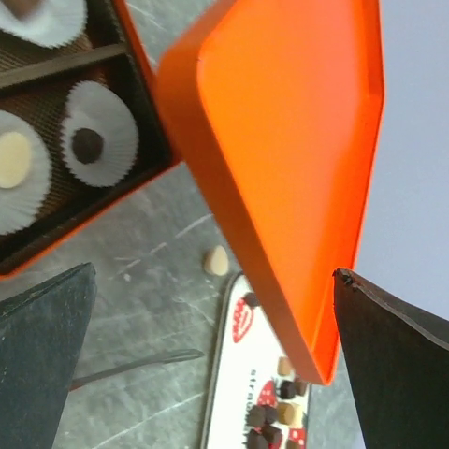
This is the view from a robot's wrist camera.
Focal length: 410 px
Exchanging the lid at (269, 89) with the chocolate at (88, 142), does the chocolate at (88, 142) travel toward the image's right or left side? right
If they were exactly equal in size, which would fill more of the frame: the lid at (269, 89) or the chocolate at (88, 142)? the lid
If the lid at (269, 89) and the chocolate at (88, 142) are sorted by x with reverse=False, which ends up last, the lid at (269, 89) or the chocolate at (88, 142)? the lid
